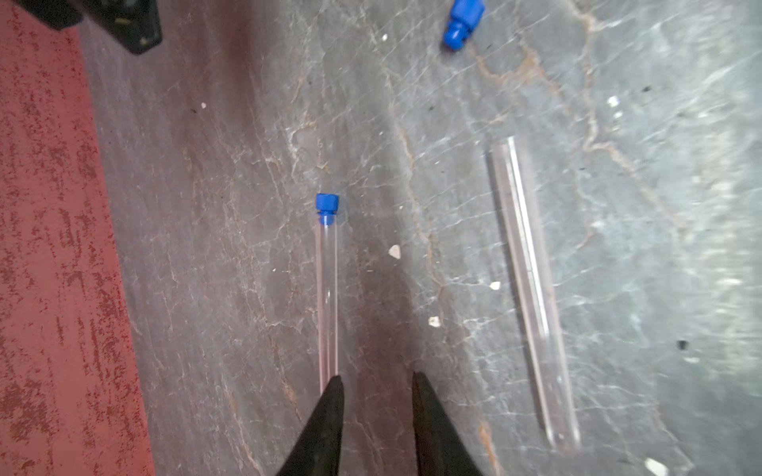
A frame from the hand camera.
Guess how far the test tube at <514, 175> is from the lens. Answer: The camera is 140 millimeters from the test tube at <514, 175>.
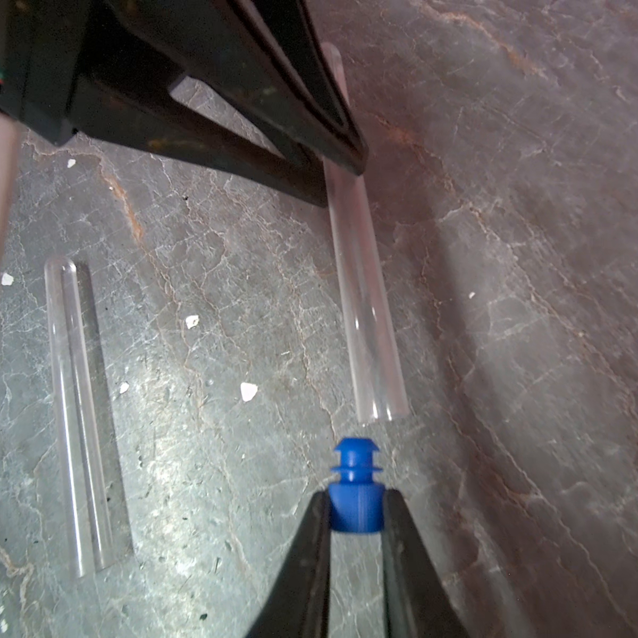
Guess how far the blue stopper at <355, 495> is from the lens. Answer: The camera is 87 millimeters from the blue stopper at <355, 495>.
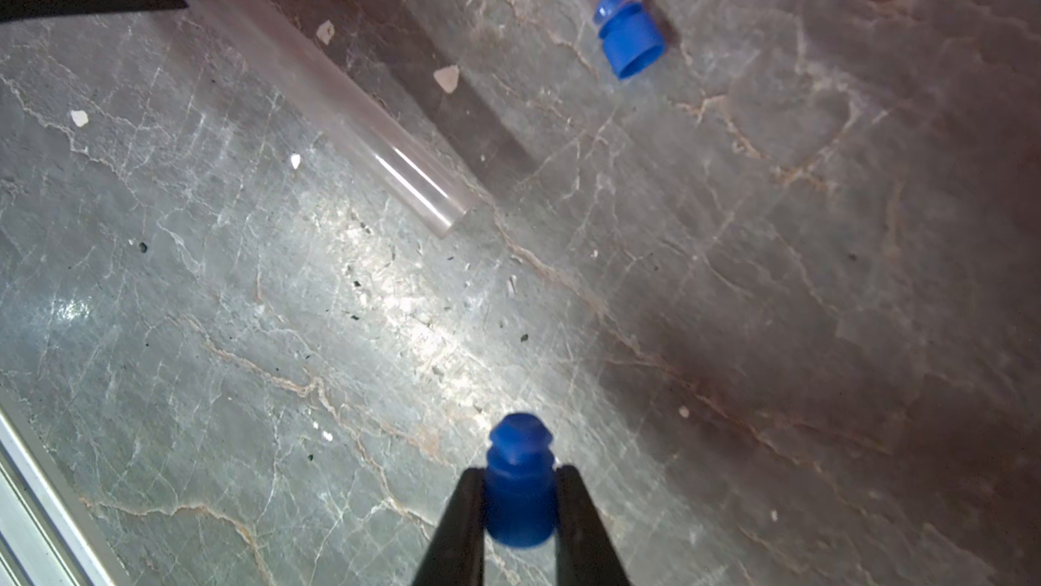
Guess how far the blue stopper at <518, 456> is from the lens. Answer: The camera is 87 millimeters from the blue stopper at <518, 456>.
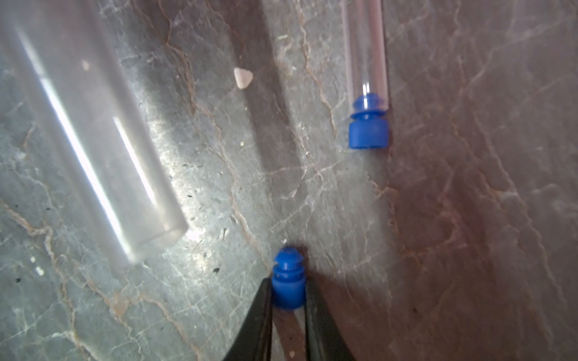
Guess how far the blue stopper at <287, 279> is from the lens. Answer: The camera is 86 millimeters from the blue stopper at <287, 279>.
